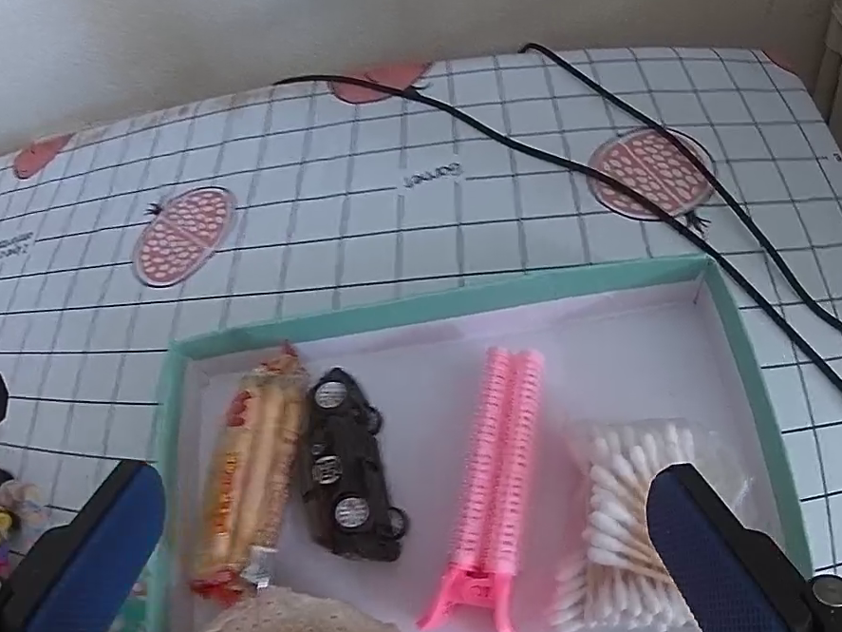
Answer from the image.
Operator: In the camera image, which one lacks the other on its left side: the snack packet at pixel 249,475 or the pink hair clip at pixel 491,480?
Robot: The snack packet.
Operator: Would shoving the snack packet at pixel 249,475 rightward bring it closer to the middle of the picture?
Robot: Yes.
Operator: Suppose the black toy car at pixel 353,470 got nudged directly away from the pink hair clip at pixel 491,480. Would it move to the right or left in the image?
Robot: Left.
